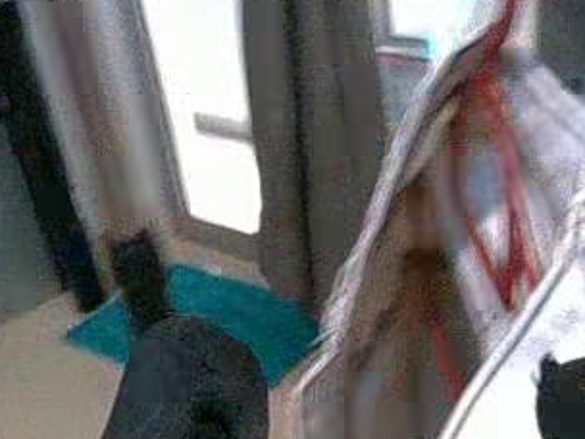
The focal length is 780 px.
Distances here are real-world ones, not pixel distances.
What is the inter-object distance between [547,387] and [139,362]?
5.1 cm

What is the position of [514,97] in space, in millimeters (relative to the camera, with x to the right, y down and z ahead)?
(66, -36, 232)

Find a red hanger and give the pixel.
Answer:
[499, 164]

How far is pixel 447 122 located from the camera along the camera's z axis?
24.5cm

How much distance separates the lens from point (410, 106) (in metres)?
0.245

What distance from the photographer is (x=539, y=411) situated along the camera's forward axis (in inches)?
3.94

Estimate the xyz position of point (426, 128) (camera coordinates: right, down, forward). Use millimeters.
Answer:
(42, -28, 243)

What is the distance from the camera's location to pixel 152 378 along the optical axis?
82mm

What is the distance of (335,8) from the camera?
3.930 ft

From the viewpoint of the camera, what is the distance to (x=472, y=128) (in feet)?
0.793

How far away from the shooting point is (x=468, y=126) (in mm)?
242

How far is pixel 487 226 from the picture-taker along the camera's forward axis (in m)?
0.241
